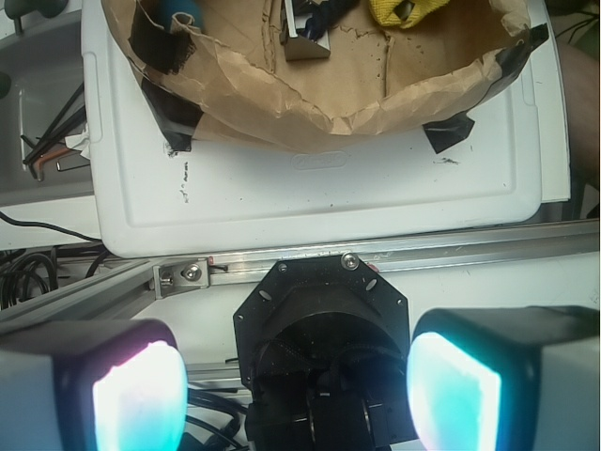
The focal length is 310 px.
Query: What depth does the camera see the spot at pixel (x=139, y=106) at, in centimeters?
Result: 26.8
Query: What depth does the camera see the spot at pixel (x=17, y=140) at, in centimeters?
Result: 33.6
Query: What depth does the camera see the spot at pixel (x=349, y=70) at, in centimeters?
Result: 25.6
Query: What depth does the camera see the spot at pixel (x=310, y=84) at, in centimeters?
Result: 25.7
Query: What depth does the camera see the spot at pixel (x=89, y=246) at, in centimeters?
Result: 30.3
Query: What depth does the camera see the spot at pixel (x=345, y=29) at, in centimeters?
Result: 25.5
